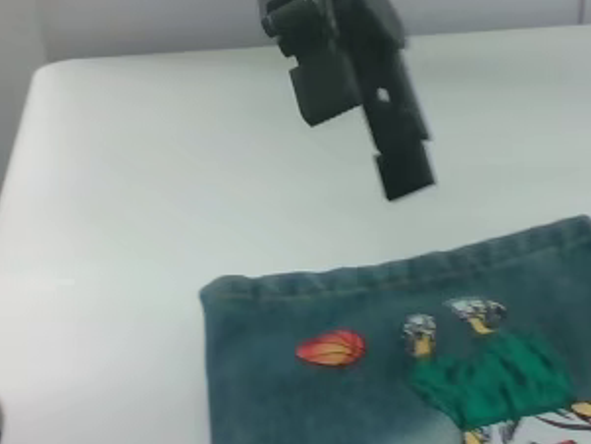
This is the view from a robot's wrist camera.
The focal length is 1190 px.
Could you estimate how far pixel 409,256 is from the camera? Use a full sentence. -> The distance between the lens and pixel 409,256 is 557 millimeters.
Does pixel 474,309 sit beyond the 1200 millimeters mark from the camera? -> nope
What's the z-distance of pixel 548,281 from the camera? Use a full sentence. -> The depth of pixel 548,281 is 529 millimeters.
